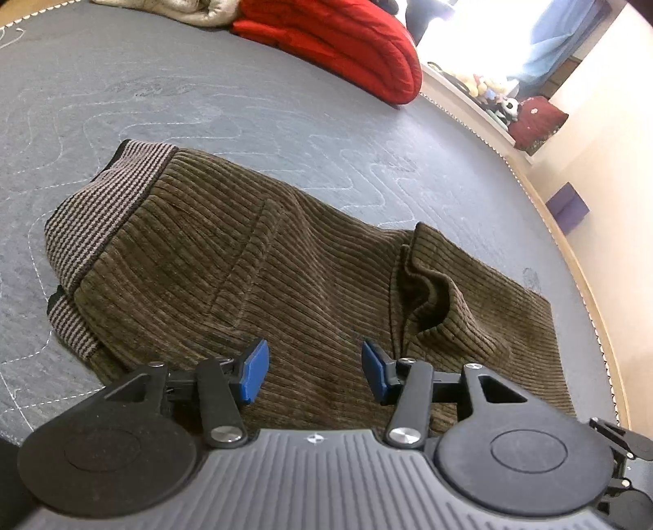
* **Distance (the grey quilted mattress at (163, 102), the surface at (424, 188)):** 0.51 m
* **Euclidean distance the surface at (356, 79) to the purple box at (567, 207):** 1.29 m
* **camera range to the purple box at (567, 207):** 1.20 m
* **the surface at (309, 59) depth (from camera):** 0.74 m
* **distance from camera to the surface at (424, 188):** 0.59 m
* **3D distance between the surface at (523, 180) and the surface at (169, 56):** 1.64 m
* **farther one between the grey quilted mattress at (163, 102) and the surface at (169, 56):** the surface at (169, 56)
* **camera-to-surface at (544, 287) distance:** 0.69 m
